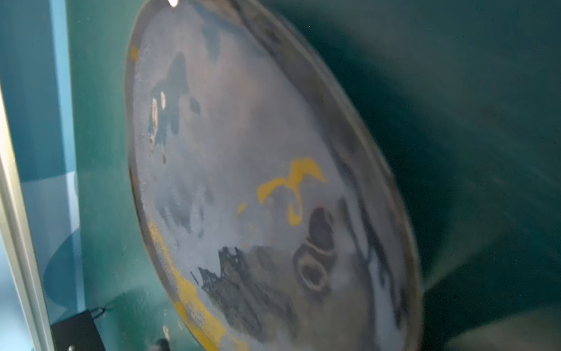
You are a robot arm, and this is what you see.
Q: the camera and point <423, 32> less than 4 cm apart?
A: No.
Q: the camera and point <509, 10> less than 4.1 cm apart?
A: No.
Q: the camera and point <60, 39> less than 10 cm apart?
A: No.
